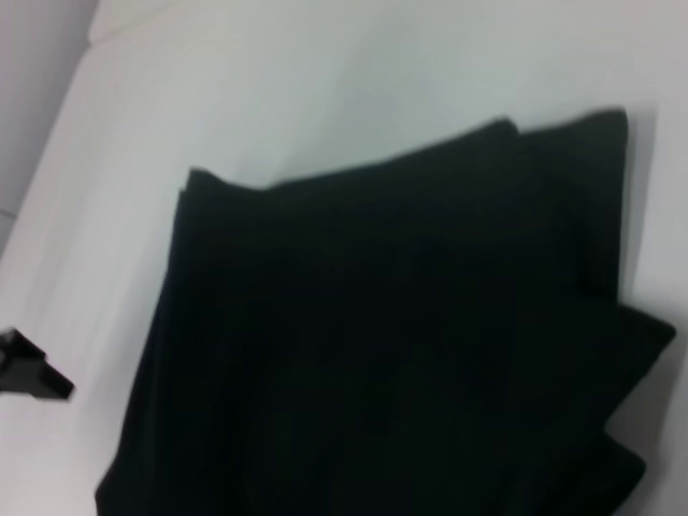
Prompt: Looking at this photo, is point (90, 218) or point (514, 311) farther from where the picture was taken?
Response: point (90, 218)

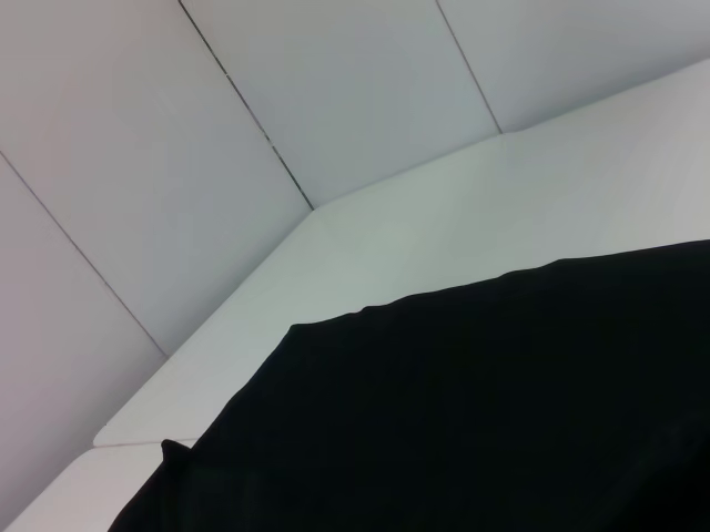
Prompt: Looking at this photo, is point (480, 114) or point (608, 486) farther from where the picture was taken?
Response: point (480, 114)

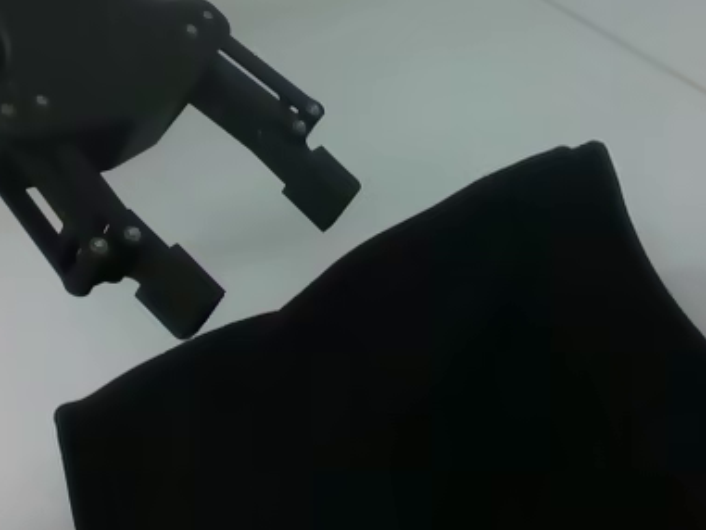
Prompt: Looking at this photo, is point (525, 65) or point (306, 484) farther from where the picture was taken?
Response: point (525, 65)

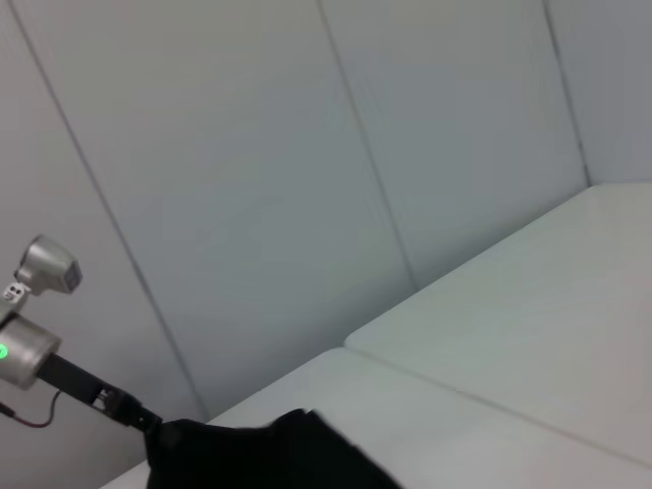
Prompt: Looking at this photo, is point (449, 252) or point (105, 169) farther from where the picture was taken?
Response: point (449, 252)

